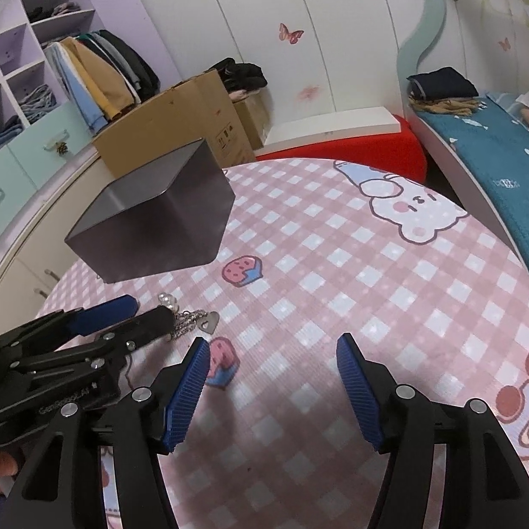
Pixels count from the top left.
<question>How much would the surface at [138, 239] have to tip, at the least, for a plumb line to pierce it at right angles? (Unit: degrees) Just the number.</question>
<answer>90</answer>
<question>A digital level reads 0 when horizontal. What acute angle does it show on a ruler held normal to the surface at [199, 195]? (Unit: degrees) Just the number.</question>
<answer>1</answer>
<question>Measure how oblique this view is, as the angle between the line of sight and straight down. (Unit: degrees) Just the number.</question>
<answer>46</answer>
